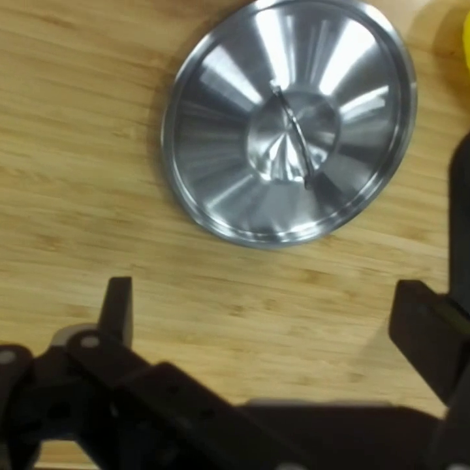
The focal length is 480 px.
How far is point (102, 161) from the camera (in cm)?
22.1
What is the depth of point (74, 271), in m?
0.25
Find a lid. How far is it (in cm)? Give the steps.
Pixel: (288, 126)
Edge pixels: (163, 123), (413, 123)
Apparent size = 413 − 163 = 250 px
Physical size ≈ 11.9 cm
Depth = focal length × physical size ÷ apparent size = 480 × 11.9 ÷ 250 = 22.8 cm
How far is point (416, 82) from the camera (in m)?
0.22
